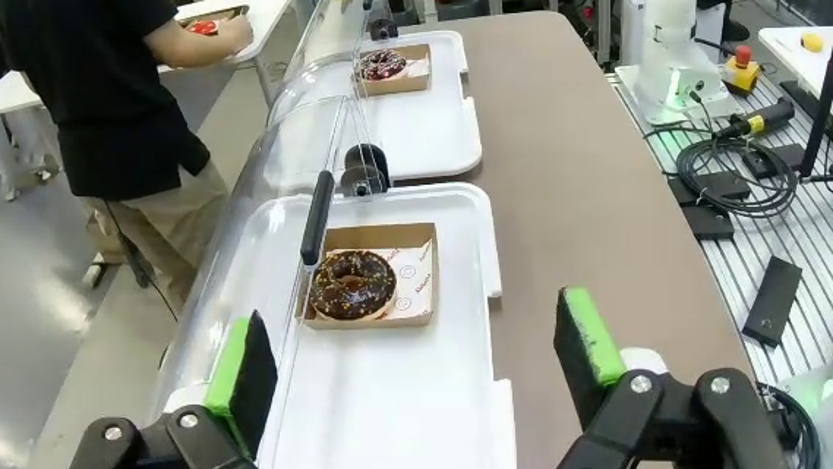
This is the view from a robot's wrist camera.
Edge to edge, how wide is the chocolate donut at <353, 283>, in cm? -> Approx. 9 cm
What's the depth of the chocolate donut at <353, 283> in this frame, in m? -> Approx. 0.56 m
